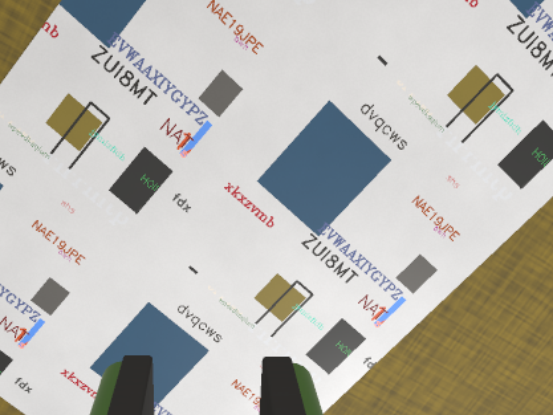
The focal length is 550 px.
- Give the up/down error between the gripper's forward axis and the sheet of paper at column 244, row 182, measured in the wrist camera view. Give it in centimetres.
- 3.6 cm up.
- How much lateral travel brings the tool tip in line with the sheet of paper at column 244, row 182? Give it in centimetres.
- 1.6 cm right.
- How far past the fingertips, in the pointing direction, is the sheet of paper at column 244, row 182? Give it in centimetres.
- About 10.8 cm.
- Is point column 365, row 381 on the gripper's right or left side?
- Right.
